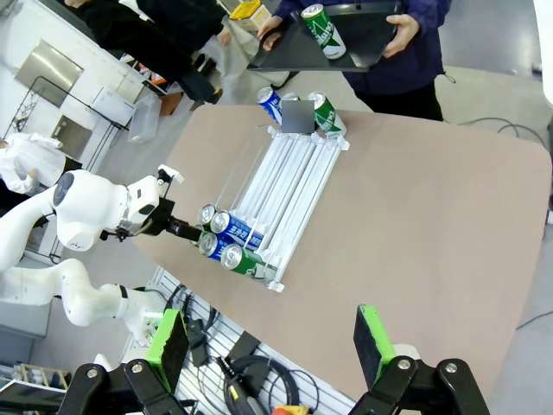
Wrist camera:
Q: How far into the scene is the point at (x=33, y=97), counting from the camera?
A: Roughly 289.6cm.
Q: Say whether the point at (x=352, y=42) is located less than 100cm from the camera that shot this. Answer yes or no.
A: yes
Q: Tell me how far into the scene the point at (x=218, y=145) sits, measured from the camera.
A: The point at (x=218, y=145) sits about 100.1cm away.
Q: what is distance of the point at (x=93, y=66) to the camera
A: Depth: 334.4cm.
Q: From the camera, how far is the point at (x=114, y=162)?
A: The camera is 352.2cm from the point at (x=114, y=162).
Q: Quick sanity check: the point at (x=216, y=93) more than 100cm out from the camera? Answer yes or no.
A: yes
